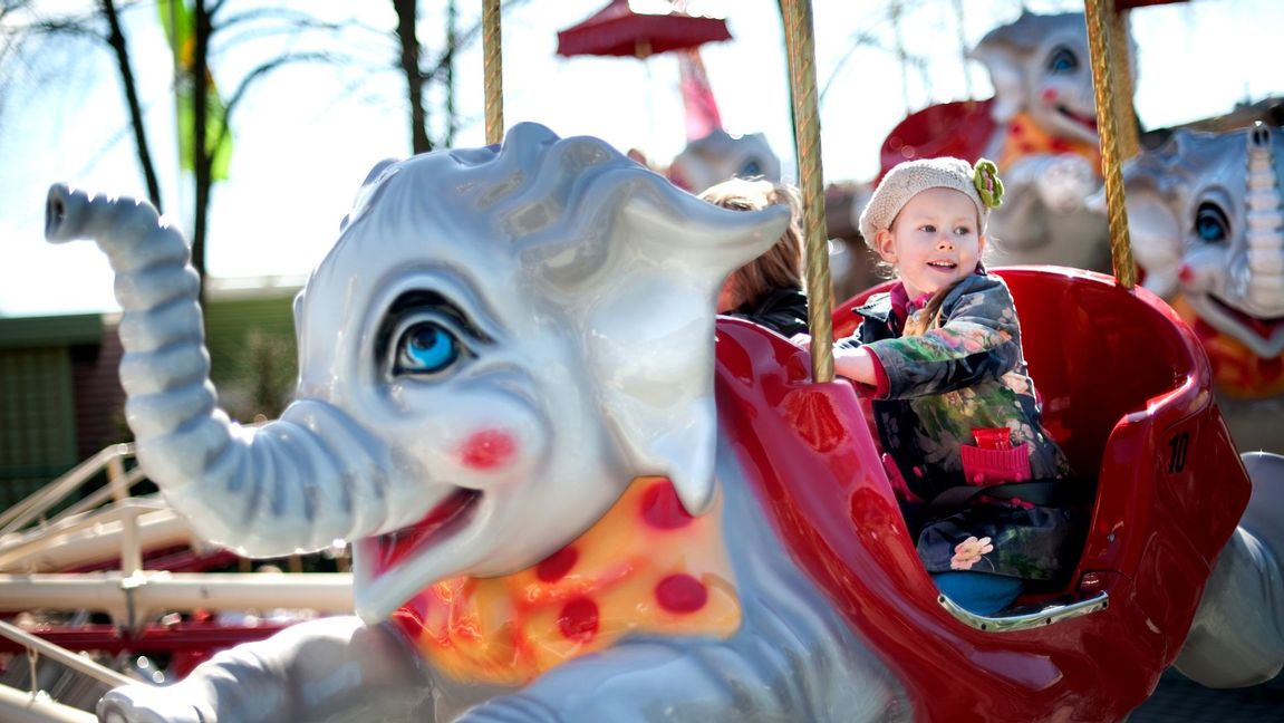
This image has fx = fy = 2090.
How far is the red carousel seat seen at <1128, 430> away from the surface at <951, 217>? Report lengths in m. Answer in JSON.

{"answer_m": 0.41}

What's the z-distance of the young girl seen at <954, 385> from the camera? Report lengths in m. Answer in JSON.

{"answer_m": 2.93}

Estimate the distance between the camera and the white knitted hat seen at <929, 179>. Report lengths in m. Answer in JSON.

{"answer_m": 3.09}

Is the surface at <951, 217> nearer than 6 m to the camera or not? Answer in JSON.

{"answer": true}

How long would a straight line from the young girl seen at <954, 385> to the white knitted hat seen at <929, 179> be? Report lengths in m. Answer in JSON.

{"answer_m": 0.34}

The red carousel seat seen at <1128, 430> is how far from the camera? Report lengths in m. Answer in JSON.

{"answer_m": 3.10}

